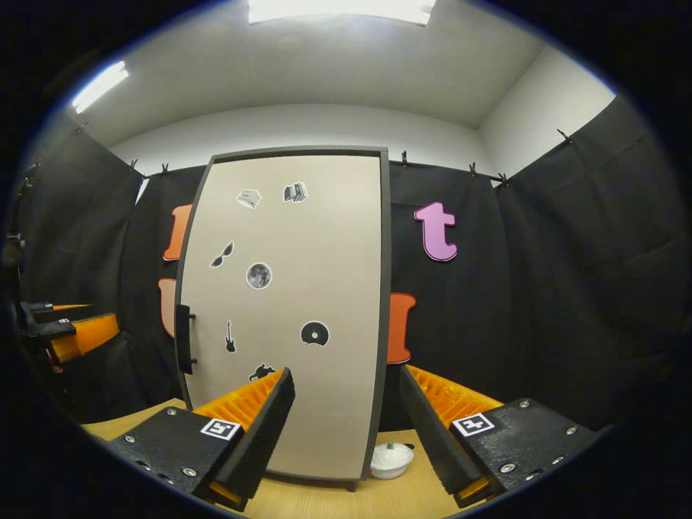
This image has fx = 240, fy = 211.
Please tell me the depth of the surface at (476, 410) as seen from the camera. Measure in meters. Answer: 0.070 meters.
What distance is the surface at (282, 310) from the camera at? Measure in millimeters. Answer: 325 millimeters.
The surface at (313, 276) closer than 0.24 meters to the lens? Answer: No.
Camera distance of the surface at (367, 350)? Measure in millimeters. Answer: 317 millimeters.
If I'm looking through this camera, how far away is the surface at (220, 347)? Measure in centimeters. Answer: 30.7 centimeters.
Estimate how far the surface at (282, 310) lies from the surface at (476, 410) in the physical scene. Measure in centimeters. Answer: 29.8 centimeters.
